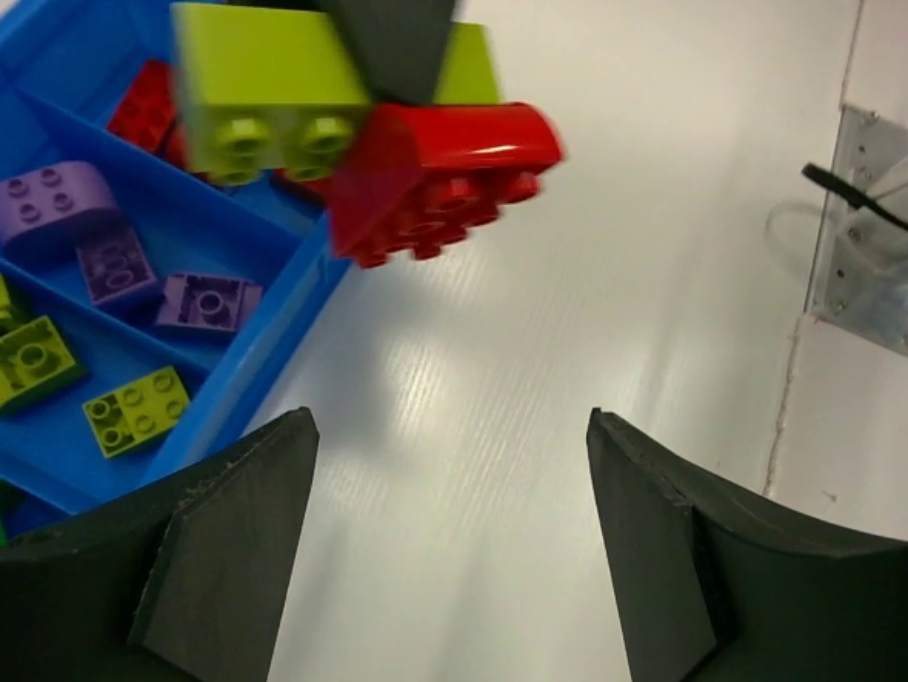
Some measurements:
Query: Would an on-camera flash light the red lego at (428, 174) less strongly than the green lego at (140, 411)?
Options: yes | no
Result: no
Query: Does moving the red lego at (428, 174) a short way to the right in the image take it farther from the green lego at (140, 411)?
Options: yes | no
Result: yes
Query: Sweeping upward from the bottom border of the picture, would the green brick at (271, 90) be reached after the green lego at (140, 411)?
Options: yes | no
Result: yes
